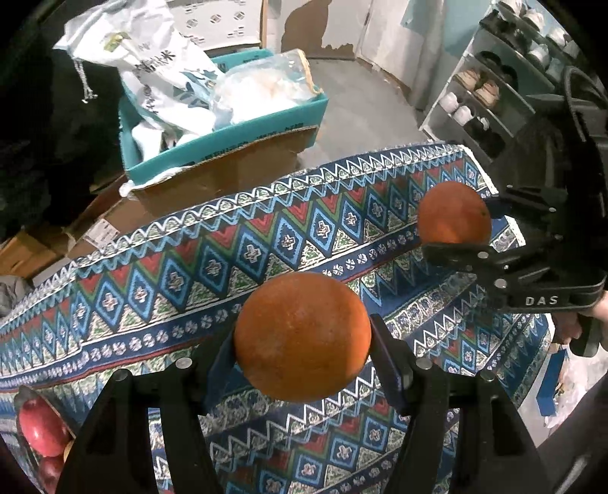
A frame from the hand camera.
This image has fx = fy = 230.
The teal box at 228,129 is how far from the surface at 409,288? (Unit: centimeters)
31.3 cm
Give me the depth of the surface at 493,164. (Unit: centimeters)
54.9 cm
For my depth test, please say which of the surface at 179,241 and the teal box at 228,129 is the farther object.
the teal box at 228,129
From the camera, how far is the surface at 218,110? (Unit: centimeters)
31.2 cm
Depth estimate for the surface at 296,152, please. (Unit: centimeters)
43.9 cm
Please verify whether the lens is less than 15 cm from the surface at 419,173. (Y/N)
N
